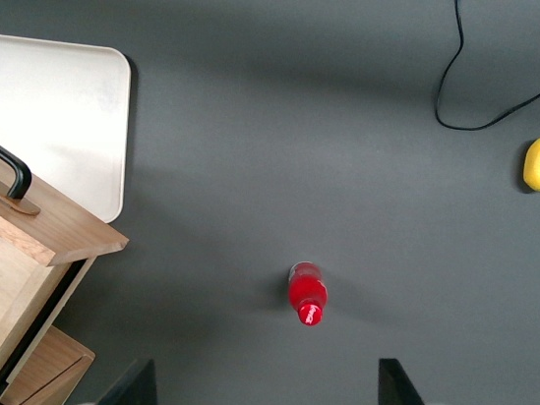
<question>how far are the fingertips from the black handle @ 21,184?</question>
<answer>roughly 0.311 m</answer>
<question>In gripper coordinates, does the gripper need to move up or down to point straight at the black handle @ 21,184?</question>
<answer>up</answer>
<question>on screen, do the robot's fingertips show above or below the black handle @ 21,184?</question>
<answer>below</answer>
